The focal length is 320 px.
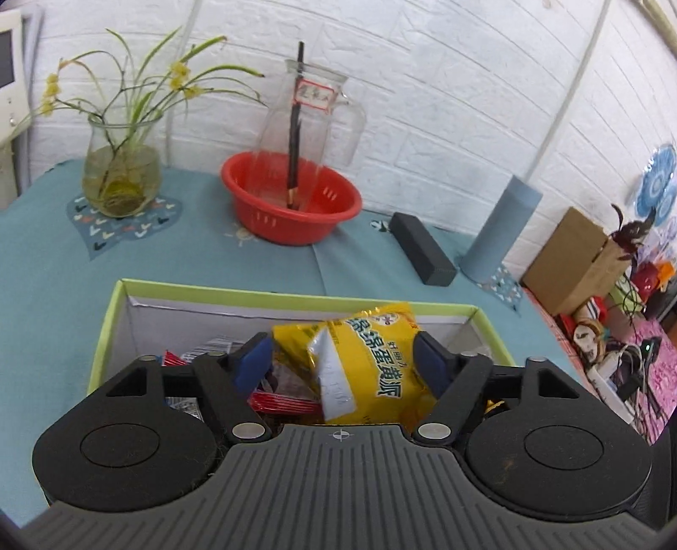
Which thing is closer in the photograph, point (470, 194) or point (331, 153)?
point (331, 153)

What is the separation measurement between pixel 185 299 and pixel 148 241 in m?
0.187

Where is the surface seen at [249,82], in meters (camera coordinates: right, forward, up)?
(-0.136, 0.382, 0.262)

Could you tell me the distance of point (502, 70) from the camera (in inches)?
16.66

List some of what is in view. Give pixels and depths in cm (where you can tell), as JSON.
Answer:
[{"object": "red basket", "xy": [292, 212], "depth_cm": 33.5}, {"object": "grey-blue cylinder", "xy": [504, 233], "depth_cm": 45.2}, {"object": "glass vase", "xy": [121, 174]}, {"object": "yellow snack packet", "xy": [368, 364], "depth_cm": 14.2}, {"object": "teal tablecloth", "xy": [51, 275]}, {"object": "green box", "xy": [106, 322], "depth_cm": 13.1}]

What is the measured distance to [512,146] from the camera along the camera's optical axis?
1.739 feet

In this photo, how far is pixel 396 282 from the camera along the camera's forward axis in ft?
1.365

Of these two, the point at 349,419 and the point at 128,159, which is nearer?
the point at 349,419

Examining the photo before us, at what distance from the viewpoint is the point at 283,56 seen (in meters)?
0.368

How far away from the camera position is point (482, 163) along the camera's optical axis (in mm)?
545

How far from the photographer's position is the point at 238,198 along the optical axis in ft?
1.089

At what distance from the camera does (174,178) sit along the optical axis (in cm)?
41.5

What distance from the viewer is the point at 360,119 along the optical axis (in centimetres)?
37.1

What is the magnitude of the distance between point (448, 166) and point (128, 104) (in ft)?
1.701

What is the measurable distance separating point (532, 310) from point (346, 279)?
1.213ft

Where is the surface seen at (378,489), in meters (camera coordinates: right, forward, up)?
(0.006, 0.046, -0.040)

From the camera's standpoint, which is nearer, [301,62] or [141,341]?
[141,341]

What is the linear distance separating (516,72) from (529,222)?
14.69 inches
